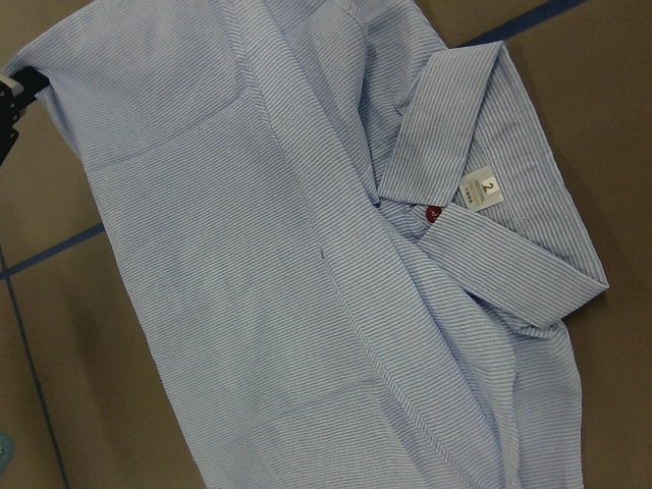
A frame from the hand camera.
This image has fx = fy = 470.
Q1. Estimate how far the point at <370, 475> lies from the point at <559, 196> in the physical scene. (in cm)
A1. Around 25.3 centimetres.

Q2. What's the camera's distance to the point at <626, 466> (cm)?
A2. 29.6 centimetres, roughly.

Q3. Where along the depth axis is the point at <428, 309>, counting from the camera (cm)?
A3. The camera is 33.3 centimetres from the point at <428, 309>.

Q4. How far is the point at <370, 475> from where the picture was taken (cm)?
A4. Depth: 37.3 centimetres.

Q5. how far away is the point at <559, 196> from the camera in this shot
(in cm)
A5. Maybe 29.1 centimetres.

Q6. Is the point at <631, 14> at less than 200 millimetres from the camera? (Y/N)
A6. N.

